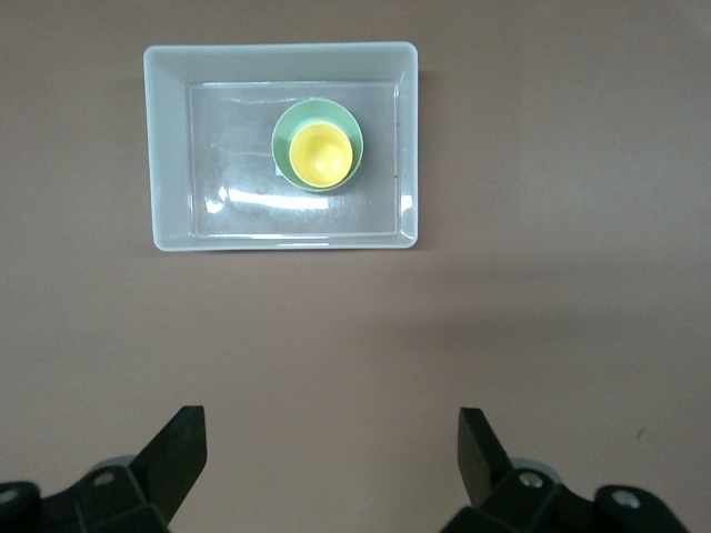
measured distance the spot at pixel 98,355 to the box at 167,143 (mm)	333
measured distance the spot at pixel 148,30 to the spot at pixel 310,277 (mm)	409
measured distance the spot at pixel 676,340 to the spot at pixel 84,210 (mm)	888
